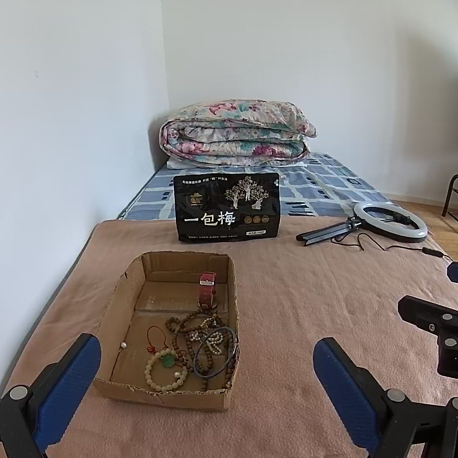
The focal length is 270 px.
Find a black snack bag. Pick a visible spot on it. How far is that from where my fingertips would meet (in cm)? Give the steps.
Where the fingertips would meet: pixel (204, 332), depth ~ 13.1 cm
Black snack bag: pixel (221, 206), depth ~ 57.5 cm
Forward = object depth - fingertip depth = 57.5 - 13.1 = 44.4 cm
Right of the fingertips ~ 3.6 cm
Down from the fingertips ~ -16.0 cm
Straight-line distance = sqrt(forward**2 + right**2 + down**2) = sqrt(44.4**2 + 3.6**2 + (-16.0)**2) = 47.3 cm
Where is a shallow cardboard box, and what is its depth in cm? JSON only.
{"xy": [159, 285], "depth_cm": 47.9}
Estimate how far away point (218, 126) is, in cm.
110.2
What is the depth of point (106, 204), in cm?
74.6
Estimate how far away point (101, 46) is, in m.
0.564
